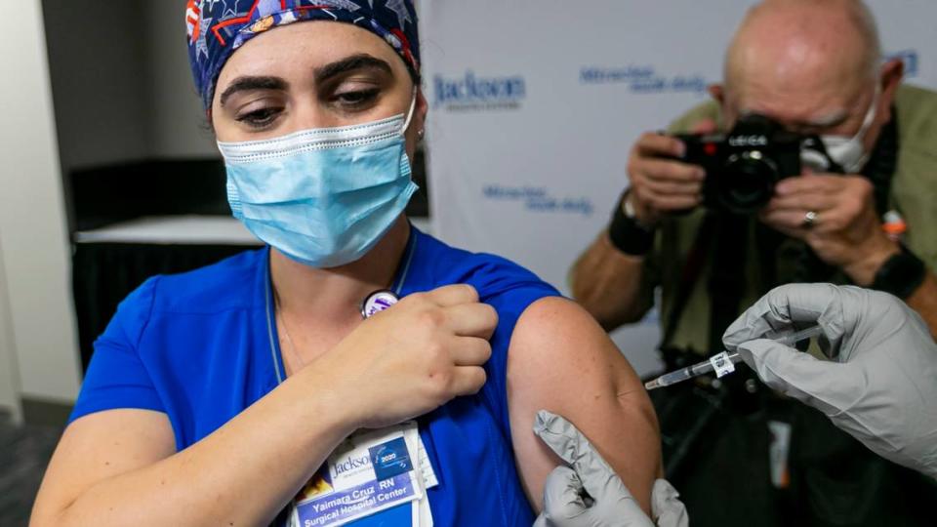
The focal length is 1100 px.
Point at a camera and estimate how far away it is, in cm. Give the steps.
Position in the image: (744, 162)
Endpoints: (706, 175), (814, 141)
Size in the image = sqrt((814 - 706)**2 + (175 - 141)**2) = 113 px
True size ~ 11.2 cm
Distance from the camera = focal length * true size / size in the image = 1100 * 11.2 / 113 = 109.0 cm
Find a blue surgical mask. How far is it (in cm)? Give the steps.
Position in the image: (321, 188)
Endpoints: (229, 202), (409, 175)
Size in the image = sqrt((409 - 229)**2 + (202 - 175)**2) = 182 px
True size ~ 13.7 cm
Distance from the camera = focal length * true size / size in the image = 1100 * 13.7 / 182 = 82.8 cm
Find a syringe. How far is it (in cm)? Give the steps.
Position in the image: (724, 361)
Endpoints: (644, 386), (822, 330)
Size in the image = sqrt((822 - 644)**2 + (386 - 330)**2) = 187 px
True size ~ 12.8 cm
Distance from the camera = focal length * true size / size in the image = 1100 * 12.8 / 187 = 75.3 cm
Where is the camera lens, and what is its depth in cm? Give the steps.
Position in the image: (748, 182)
Endpoints: (732, 211), (761, 154)
Size in the image = sqrt((761 - 732)**2 + (211 - 154)**2) = 64 px
True size ~ 6.3 cm
Distance from the camera = focal length * true size / size in the image = 1100 * 6.3 / 64 = 108.3 cm
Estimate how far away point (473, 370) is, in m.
0.761
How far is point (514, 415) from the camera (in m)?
0.802
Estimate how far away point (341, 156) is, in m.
0.815
